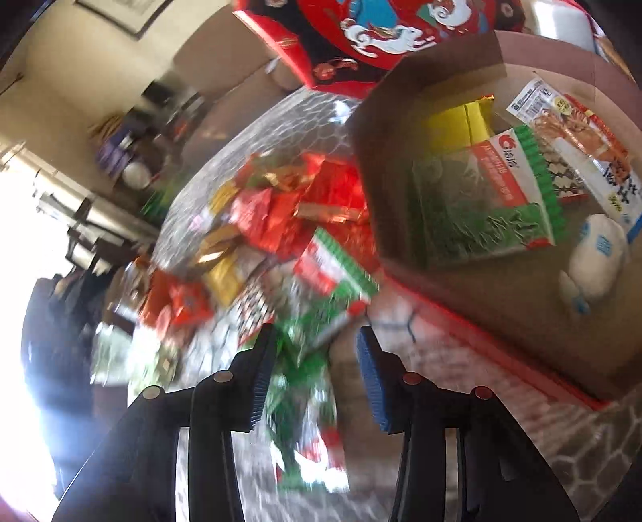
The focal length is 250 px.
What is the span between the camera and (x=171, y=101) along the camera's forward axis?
4.061ft

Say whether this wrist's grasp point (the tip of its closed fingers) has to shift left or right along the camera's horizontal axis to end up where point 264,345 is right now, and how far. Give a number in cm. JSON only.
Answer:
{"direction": "left", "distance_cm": 2.2}

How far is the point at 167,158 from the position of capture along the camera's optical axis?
43.61 inches

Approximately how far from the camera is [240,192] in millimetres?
257

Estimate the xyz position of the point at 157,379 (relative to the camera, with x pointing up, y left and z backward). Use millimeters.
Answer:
(-172, 241, -292)

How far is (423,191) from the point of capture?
136mm

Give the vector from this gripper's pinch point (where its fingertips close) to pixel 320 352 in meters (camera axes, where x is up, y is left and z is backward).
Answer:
(-0.024, -0.002, -0.037)

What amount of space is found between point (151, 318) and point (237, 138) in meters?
0.438

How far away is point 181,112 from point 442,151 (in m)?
1.513

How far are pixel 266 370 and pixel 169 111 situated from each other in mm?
1965

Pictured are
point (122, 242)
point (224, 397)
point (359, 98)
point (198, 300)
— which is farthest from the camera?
point (122, 242)

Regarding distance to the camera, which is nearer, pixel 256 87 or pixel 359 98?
pixel 359 98

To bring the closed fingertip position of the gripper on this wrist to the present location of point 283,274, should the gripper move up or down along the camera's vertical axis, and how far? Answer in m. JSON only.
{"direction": "up", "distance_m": 0.030}

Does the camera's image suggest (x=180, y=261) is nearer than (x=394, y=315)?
No

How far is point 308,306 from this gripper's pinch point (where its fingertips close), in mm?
53

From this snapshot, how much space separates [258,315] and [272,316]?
0.017 meters

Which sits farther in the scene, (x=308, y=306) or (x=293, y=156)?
(x=293, y=156)

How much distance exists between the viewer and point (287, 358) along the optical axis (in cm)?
17.5

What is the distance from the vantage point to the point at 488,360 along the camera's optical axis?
0.104 meters

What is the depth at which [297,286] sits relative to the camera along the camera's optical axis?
0.641 ft

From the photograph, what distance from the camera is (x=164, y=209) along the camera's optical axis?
1.358m

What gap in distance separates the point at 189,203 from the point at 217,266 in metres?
0.337

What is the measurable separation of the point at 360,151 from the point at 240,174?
0.637 ft

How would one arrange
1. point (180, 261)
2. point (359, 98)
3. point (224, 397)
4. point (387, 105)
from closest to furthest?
point (224, 397) < point (387, 105) < point (359, 98) < point (180, 261)

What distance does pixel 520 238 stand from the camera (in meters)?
0.087

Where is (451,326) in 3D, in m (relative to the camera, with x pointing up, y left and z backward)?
(-0.034, -0.076, -0.122)

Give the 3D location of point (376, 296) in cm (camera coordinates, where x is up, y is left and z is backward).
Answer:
(-2.0, -4.1, -16.1)
